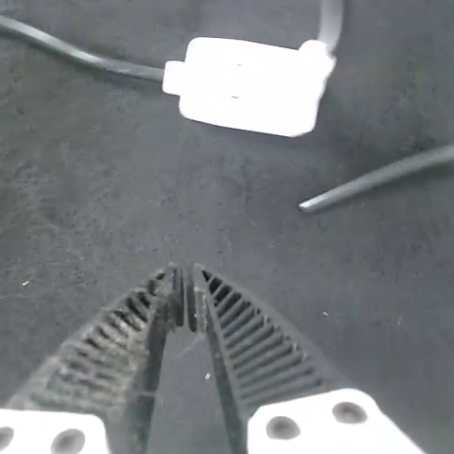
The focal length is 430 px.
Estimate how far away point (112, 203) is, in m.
0.18
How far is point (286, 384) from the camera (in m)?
0.09
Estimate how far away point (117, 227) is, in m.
0.18
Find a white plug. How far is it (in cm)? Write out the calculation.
Position in the image: (237, 84)
Endpoints: (163, 84), (323, 88)
Apparent size = sqrt((323 - 163)^2 + (88 - 84)^2) = 160 px
Actual size ≈ 6.5 cm
Distance = focal length * actual size / apparent size = 430 * 6.5 / 160 = 17.5 cm
